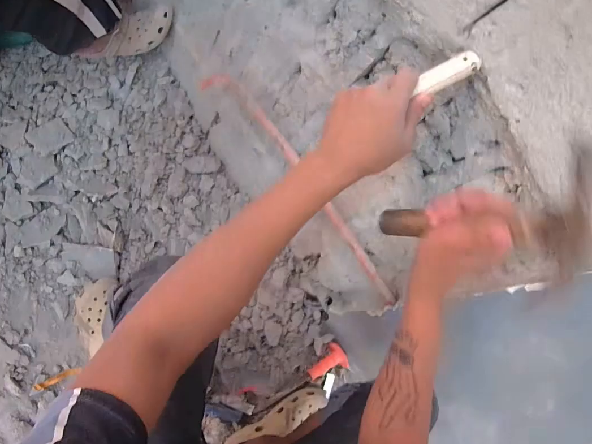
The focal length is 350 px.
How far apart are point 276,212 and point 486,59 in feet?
0.912

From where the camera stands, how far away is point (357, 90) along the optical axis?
33.2 cm

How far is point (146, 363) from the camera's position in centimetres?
23.2

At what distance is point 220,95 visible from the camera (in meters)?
0.698

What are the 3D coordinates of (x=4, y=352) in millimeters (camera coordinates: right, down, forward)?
(-625, 258, 507)

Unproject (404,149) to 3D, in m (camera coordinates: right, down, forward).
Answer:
(0.110, -0.075, 0.339)

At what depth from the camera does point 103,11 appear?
541 millimetres

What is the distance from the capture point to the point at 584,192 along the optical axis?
16.6 cm

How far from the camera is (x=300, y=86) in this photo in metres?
0.559

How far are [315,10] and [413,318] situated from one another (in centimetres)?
45.6

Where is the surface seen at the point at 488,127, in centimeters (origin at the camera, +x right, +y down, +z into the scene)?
(23.1, -12.0, 36.6)

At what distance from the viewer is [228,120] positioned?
2.359ft

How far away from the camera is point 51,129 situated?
64.4cm

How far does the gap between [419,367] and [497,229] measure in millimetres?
174

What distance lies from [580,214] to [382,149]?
19.7 centimetres

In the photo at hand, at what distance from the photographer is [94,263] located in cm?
65.4
